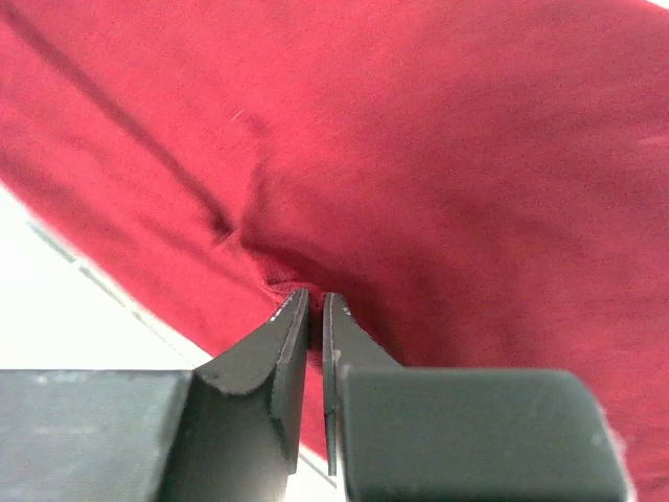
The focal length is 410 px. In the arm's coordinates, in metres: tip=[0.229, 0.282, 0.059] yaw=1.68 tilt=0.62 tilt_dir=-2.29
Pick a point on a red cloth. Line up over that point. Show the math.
Red cloth: pixel (418, 136)
Spot straight below the gripper: (351, 268)
Error right in the image ≈ 0.023 m
Error up in the image ≈ 0.057 m
Image right, in the arm's axes = (cos(yaw), sin(yaw)) = (cos(1.68), sin(1.68)) = (-0.109, 0.994)
Image up, in the arm's axes = (-sin(yaw), cos(yaw)) = (-0.994, -0.109)
Move = error right × image right + error up × image up = 0.023 × (-0.109, 0.994) + 0.057 × (-0.994, -0.109) = (-0.059, 0.017) m
Goal = tip + move = (0.229, 0.282) + (-0.059, 0.017) = (0.170, 0.299) m
Length of the move = √((-0.059)² + 0.017²) = 0.061 m
Lined up before moving (within 0.02 m)? 0.061 ≥ 0.02, so no
